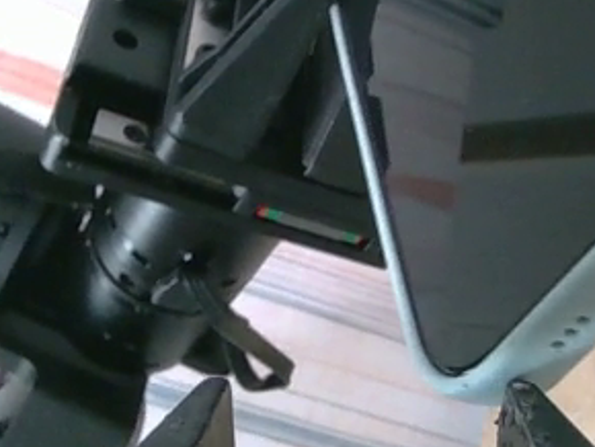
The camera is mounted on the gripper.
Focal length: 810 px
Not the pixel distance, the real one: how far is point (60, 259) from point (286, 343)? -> 49.9 centimeters.
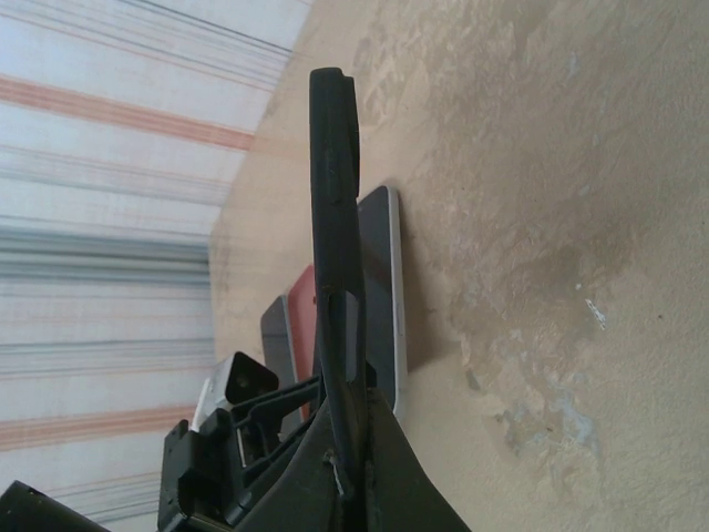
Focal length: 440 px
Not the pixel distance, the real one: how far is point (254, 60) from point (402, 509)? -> 48.0 centimeters.
